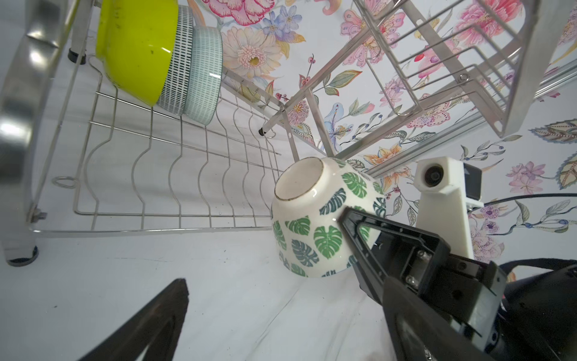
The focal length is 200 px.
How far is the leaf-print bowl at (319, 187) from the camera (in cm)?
17.8
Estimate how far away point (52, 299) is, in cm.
16.7
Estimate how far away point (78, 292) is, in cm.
17.9
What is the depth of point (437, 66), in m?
0.534
